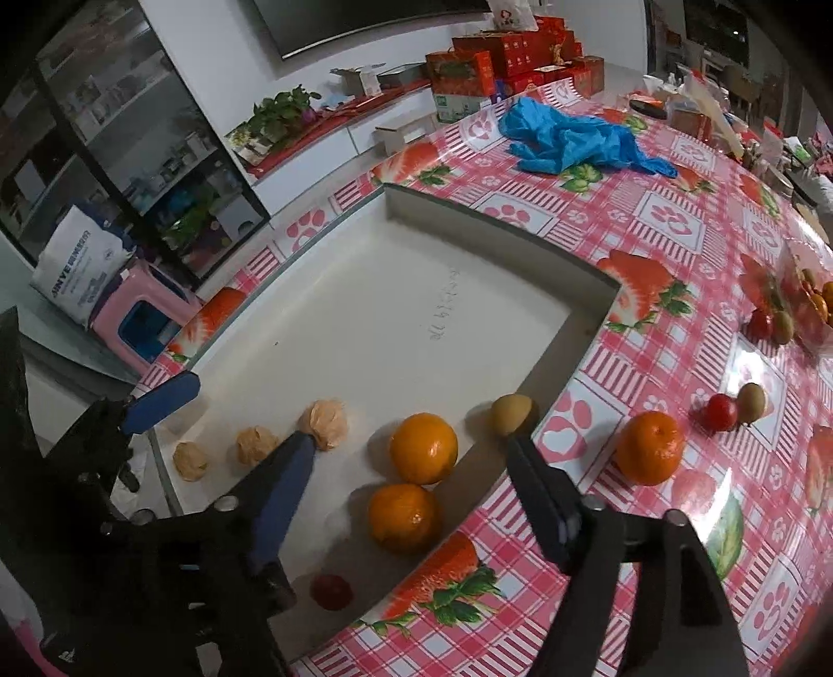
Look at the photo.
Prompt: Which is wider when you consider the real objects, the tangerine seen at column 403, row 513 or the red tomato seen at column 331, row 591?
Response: The tangerine

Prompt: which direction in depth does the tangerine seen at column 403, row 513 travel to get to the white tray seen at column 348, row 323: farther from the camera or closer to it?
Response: Farther

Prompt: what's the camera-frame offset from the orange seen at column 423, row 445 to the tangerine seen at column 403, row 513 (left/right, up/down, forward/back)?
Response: Left: 0.9cm, then down: 2.7cm, then back: 1.7cm

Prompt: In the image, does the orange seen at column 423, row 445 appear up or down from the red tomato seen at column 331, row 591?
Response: Up

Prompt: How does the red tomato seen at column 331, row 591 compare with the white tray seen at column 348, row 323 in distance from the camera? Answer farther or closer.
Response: Closer

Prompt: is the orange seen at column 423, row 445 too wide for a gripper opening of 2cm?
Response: Yes

